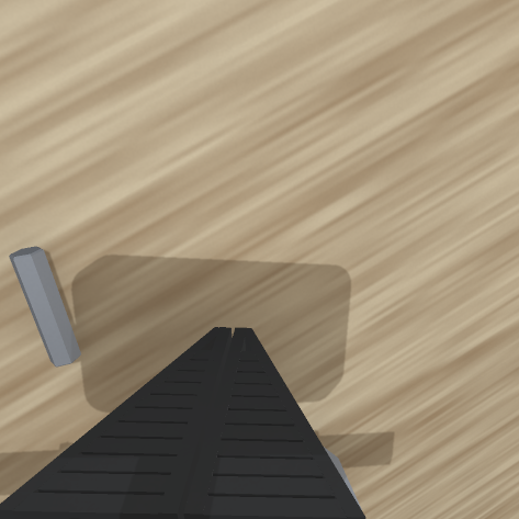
Seen from the wrist camera, the driver bit is offset from the fingertips by 4.5 centimeters to the left.
Lining up the fingers on the surface at (x=347, y=223) means moving them 3.3 centimeters to the right and 2.6 centimeters up.
The off-center distance of the surface at (x=336, y=267) from the gripper centerline is 2.9 centimeters to the right.
The depth of the driver bit is 11.0 centimeters.
